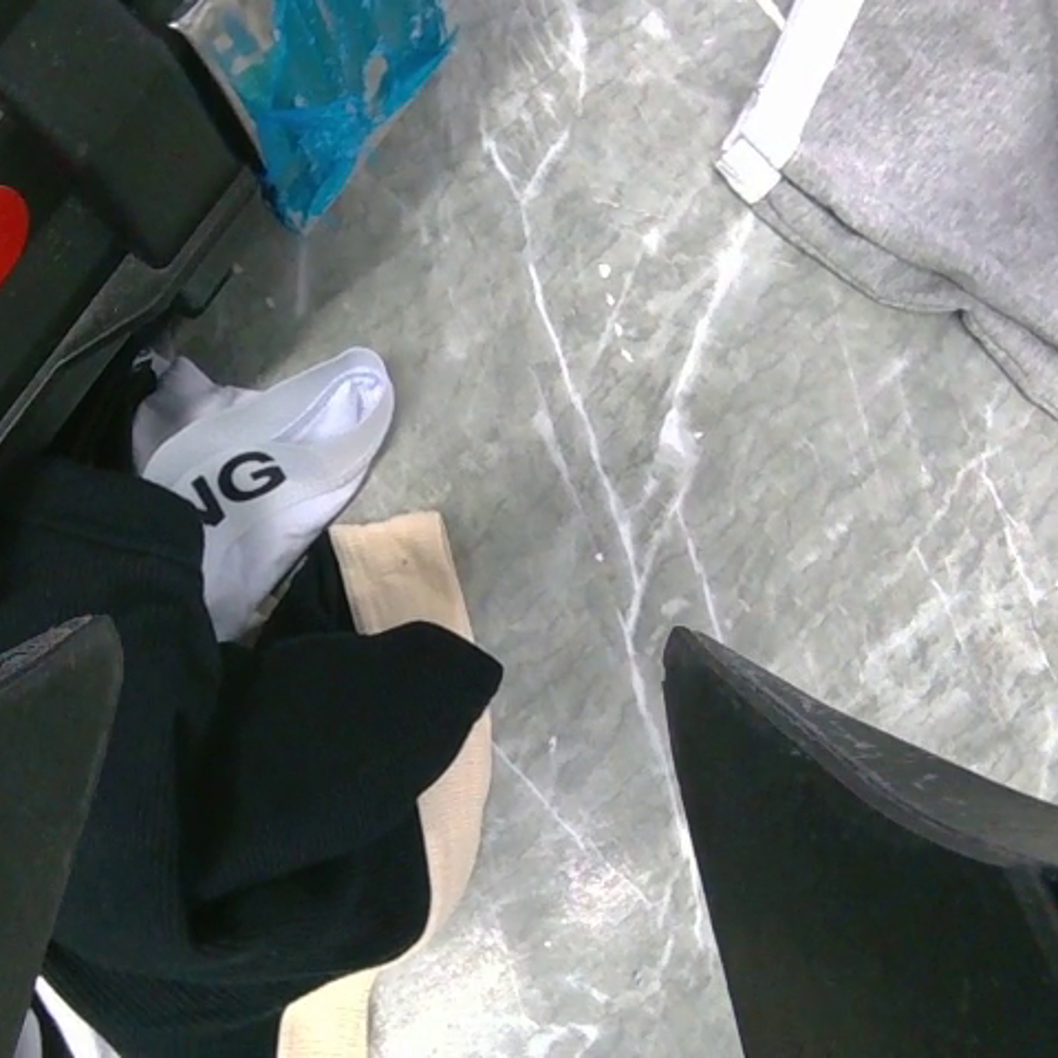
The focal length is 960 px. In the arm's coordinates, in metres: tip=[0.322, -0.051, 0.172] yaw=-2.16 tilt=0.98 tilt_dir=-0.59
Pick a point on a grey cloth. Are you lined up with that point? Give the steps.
Grey cloth: pixel (1023, 126)
Going straight down, the gripper lands at: (402, 639)
Gap right in the picture ~ 0.208 m
Gap up in the picture ~ 0.175 m
Picture right, in the arm's axes = (cos(yaw), sin(yaw)) = (cos(-2.16), sin(-2.16)) = (-0.556, -0.831)
Picture up, in the arm's axes = (-sin(yaw), cos(yaw)) = (0.831, -0.556)
Move = gap right * picture right + gap up * picture up = 0.208 * (-0.556, -0.831) + 0.175 * (0.831, -0.556) = (0.030, -0.270) m
Target = tip + move = (0.322, -0.051) + (0.030, -0.270) = (0.352, -0.321) m
Length of the move = sqrt(0.030**2 + (-0.270)**2) = 0.272 m
Lined up (within 0.02 m)? 0.272 >= 0.02, so no
